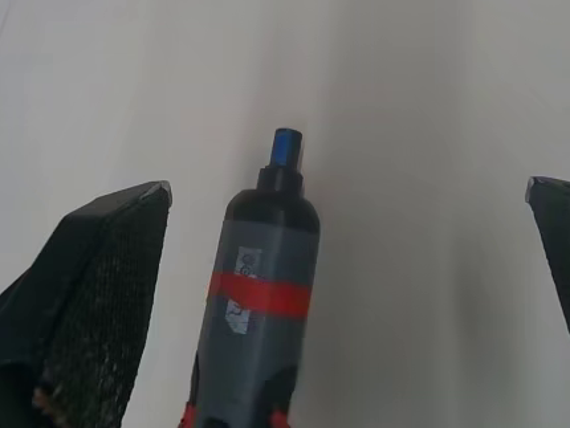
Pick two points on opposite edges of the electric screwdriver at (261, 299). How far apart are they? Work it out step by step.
Real size: about 3.3 cm
Endpoints: (209, 292), (308, 307)
Size in the image = sqrt((308 - 209)^2 + (307 - 292)^2) = 100 px
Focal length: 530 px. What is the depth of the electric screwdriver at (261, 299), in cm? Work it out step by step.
Distance = focal length * real size / size in the image = 530 * 3.3 / 100 = 17.5 cm
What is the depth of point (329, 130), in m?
0.21
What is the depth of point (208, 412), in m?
0.16
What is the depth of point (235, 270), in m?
0.17
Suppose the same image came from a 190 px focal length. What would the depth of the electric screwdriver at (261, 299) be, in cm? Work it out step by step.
Distance = focal length * real size / size in the image = 190 * 3.3 / 100 = 6.3 cm
